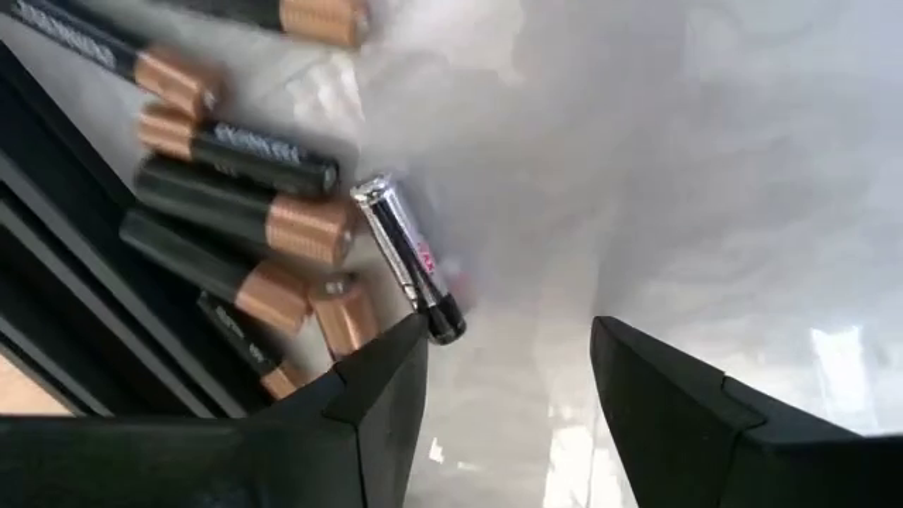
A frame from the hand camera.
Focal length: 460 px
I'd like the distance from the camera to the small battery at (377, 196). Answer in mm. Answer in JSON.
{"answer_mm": 95}
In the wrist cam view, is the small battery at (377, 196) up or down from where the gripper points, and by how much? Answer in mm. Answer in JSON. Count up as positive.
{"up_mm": 35}
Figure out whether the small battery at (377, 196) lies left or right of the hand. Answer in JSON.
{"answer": "left"}
